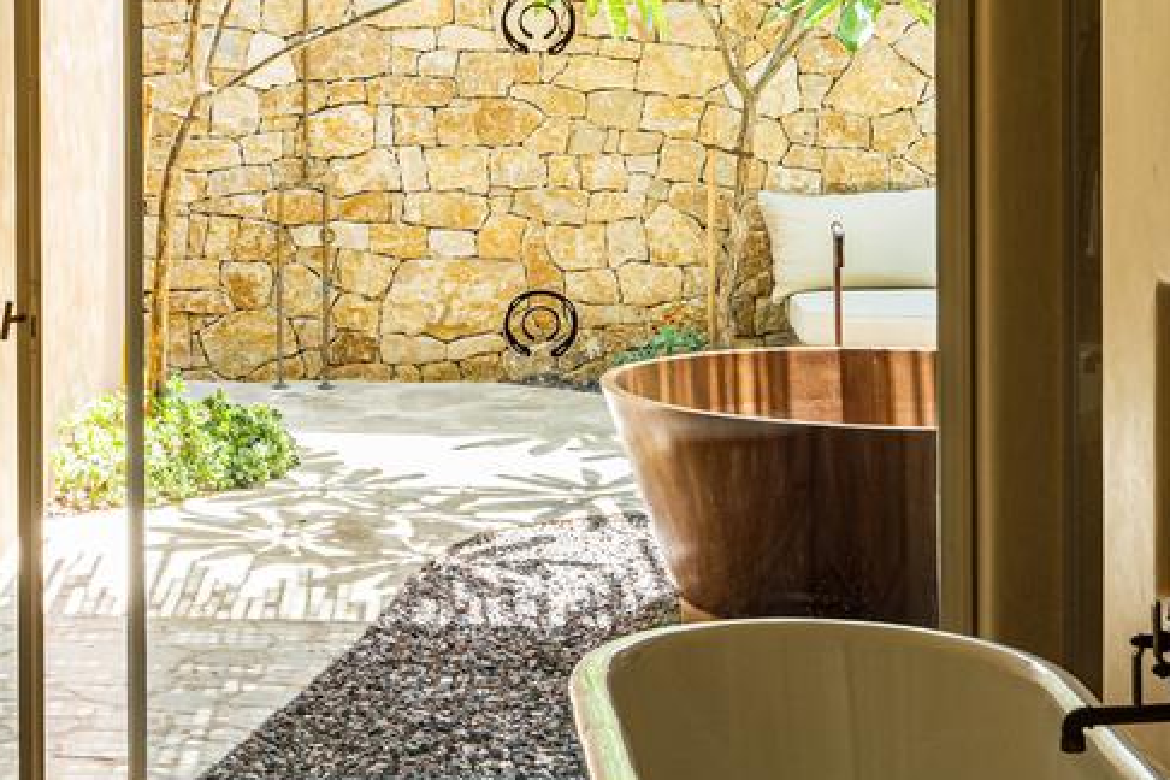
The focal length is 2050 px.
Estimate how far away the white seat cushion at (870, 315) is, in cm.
406.2
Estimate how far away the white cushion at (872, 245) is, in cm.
402.0
